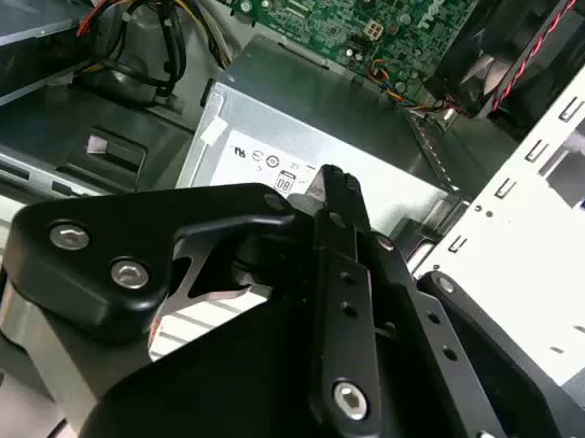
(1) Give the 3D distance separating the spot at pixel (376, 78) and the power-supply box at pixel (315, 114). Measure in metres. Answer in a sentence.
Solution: Measured in 3D, the distance from the spot at pixel (376, 78) to the power-supply box at pixel (315, 114) is 0.128 m.
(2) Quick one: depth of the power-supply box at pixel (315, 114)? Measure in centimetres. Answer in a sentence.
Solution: The z-distance from the camera to the power-supply box at pixel (315, 114) is 22.6 cm.
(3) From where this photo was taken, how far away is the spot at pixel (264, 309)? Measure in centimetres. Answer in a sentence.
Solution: The distance from the camera to the spot at pixel (264, 309) is 8.6 cm.
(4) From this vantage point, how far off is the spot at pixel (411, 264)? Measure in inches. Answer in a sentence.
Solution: The spot at pixel (411, 264) has a depth from the camera of 9.1 in.
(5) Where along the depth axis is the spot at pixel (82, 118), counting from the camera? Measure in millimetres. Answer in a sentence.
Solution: The depth of the spot at pixel (82, 118) is 303 mm.
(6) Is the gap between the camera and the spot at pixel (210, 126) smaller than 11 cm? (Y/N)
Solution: N
